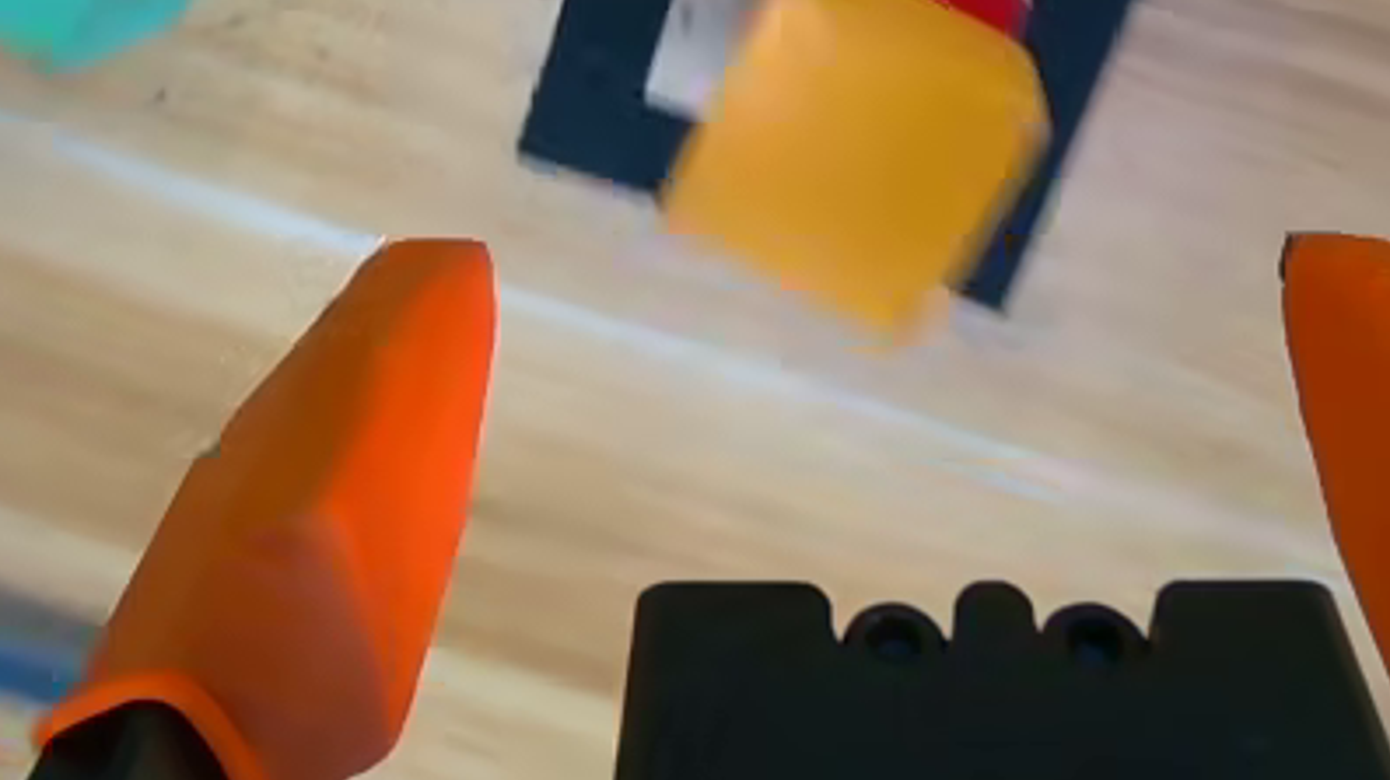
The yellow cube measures 4.1 cm across.
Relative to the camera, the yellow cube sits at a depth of 18.1 cm.
